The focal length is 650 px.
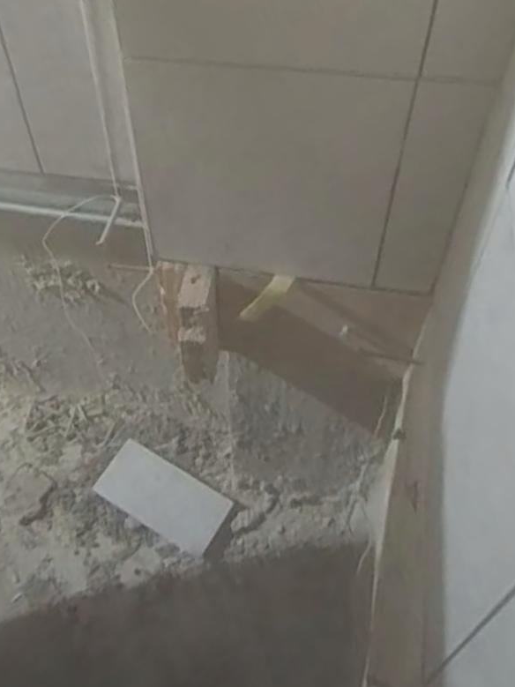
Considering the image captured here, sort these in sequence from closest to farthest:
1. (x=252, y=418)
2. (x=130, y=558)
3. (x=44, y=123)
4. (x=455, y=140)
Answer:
(x=455, y=140), (x=44, y=123), (x=252, y=418), (x=130, y=558)

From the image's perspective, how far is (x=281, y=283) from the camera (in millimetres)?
423

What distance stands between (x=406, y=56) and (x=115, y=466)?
1.855 ft

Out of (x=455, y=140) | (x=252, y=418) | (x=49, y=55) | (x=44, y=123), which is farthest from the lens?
(x=252, y=418)

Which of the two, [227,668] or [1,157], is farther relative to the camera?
[227,668]

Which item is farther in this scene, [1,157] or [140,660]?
[140,660]

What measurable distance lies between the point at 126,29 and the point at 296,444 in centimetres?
42.4

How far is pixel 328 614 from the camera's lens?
658 mm

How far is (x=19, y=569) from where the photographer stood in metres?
0.686

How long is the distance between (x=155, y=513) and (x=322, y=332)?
1.170 feet

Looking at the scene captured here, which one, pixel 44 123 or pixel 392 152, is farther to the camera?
pixel 44 123

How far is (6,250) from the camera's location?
0.593 meters

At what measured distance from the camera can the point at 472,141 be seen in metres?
0.326

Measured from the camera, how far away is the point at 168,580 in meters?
0.681

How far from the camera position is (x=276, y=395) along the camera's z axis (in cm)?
57.5

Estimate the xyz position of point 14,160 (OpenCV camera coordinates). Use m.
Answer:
(-0.186, -0.140, 0.476)

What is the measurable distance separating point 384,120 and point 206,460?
50.9 cm

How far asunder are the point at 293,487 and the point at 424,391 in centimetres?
33.4

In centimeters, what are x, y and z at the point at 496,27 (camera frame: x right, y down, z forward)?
(10.3, -13.7, 28.2)

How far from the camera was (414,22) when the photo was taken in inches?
11.30

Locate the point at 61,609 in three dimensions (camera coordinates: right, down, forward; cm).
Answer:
(-19.8, 26.7, 66.0)

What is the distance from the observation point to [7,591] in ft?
2.205

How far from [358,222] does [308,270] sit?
5.1cm
